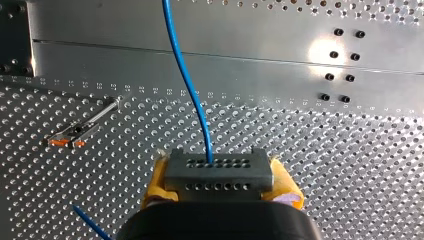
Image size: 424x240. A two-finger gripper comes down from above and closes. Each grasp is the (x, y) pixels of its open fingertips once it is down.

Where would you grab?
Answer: [[72, 115], [73, 150]]

